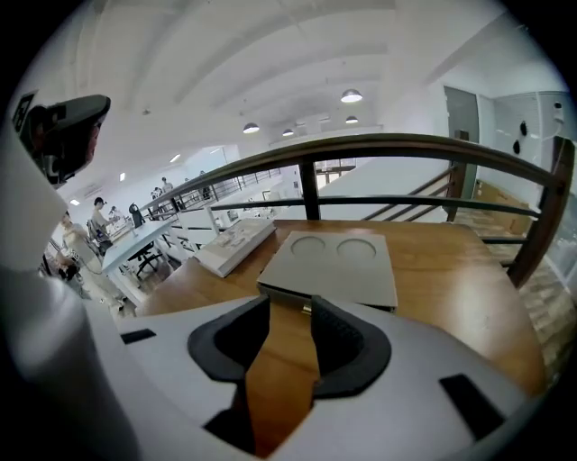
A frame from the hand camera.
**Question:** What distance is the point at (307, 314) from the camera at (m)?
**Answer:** 0.221 m.

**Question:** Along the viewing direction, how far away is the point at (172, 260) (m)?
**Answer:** 1.988 m.

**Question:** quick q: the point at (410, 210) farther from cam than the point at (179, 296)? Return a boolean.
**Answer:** True

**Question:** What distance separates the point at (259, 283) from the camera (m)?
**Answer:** 0.255 m.

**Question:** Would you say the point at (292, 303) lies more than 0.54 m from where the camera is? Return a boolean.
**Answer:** False

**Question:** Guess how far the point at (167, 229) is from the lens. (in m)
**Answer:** 1.124 m.

